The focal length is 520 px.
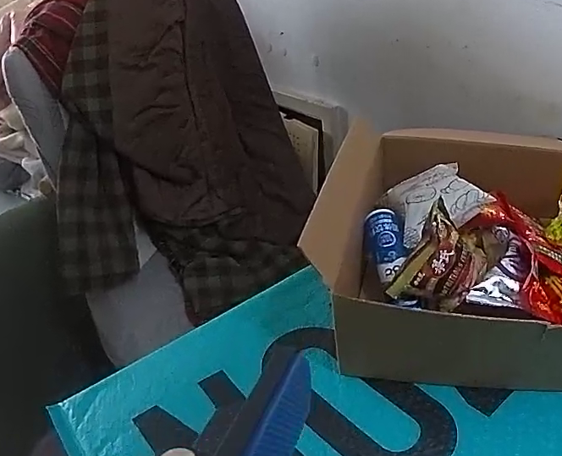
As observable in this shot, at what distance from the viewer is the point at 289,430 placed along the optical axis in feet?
0.347

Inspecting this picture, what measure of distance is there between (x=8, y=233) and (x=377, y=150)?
2.465ft

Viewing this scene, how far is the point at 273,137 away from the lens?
1001 millimetres

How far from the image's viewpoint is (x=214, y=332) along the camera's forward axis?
43.5cm

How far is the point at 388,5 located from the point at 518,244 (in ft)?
1.904

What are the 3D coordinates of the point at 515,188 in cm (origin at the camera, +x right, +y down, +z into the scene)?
(24.0, -4.2, 49.8)

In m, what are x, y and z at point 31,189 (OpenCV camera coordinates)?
(-0.700, -0.100, 1.320)

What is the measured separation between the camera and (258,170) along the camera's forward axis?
3.254ft

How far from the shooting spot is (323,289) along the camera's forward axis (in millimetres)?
471

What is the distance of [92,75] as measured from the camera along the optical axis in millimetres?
745

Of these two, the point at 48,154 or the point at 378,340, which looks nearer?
the point at 378,340

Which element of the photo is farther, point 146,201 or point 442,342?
point 146,201

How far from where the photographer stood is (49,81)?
2.398ft

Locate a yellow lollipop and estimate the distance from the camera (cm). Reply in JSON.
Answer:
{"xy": [560, 229], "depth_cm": 41.2}

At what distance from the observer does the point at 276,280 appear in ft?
3.032

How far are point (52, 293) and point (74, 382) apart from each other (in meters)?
0.219

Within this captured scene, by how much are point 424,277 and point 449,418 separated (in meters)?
0.107

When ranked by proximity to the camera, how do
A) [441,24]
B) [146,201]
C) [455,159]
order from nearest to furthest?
[455,159], [441,24], [146,201]
